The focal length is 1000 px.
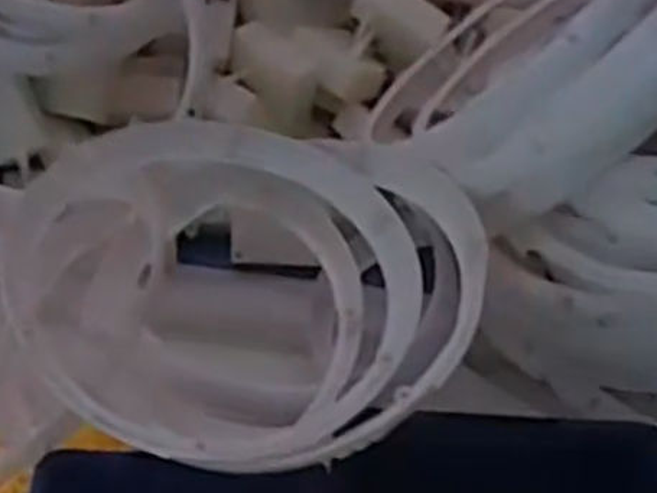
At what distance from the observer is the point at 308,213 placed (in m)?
0.506

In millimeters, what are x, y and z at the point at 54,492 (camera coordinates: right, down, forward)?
(-113, 101, 410)

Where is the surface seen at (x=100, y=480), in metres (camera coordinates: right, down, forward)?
(-0.096, 0.098, 0.419)

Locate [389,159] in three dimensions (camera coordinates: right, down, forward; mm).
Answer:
(30, -43, 492)

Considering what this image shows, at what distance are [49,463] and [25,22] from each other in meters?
0.261

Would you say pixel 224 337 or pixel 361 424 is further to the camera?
pixel 224 337

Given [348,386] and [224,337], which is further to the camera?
[224,337]

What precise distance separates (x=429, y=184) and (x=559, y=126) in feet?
0.213

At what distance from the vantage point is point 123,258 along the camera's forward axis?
472 millimetres

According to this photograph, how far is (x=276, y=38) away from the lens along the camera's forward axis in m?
0.616

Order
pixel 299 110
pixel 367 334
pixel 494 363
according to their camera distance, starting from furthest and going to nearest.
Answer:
1. pixel 299 110
2. pixel 494 363
3. pixel 367 334

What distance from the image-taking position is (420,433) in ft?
1.517

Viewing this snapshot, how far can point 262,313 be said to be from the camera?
1.883 ft

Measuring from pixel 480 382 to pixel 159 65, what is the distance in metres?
0.302

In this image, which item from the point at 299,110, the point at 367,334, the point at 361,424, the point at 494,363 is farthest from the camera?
the point at 299,110

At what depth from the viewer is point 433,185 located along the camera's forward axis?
46.9 cm

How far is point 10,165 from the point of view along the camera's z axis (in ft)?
1.881

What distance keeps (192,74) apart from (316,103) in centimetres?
10.5

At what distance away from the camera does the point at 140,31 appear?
1.924 feet

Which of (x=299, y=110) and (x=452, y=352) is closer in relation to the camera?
(x=452, y=352)

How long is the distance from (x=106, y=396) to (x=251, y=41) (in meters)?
0.282

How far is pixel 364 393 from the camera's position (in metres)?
0.417

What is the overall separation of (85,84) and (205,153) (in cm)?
12.7
